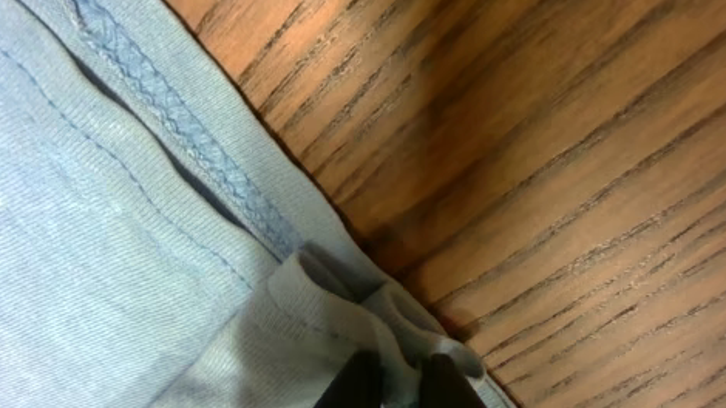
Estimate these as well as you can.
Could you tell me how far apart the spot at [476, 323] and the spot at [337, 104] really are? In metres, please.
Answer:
~0.053 meters
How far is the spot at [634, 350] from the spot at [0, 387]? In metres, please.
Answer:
~0.149 meters
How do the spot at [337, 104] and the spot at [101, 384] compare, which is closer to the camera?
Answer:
the spot at [337, 104]
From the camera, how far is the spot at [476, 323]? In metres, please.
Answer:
~0.103 meters
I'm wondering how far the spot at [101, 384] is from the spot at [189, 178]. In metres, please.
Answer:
~0.062 meters
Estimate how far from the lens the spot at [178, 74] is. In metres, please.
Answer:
~0.090 meters
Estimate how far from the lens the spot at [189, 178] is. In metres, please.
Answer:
~0.097 meters
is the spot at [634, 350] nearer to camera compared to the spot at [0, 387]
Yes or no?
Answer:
yes
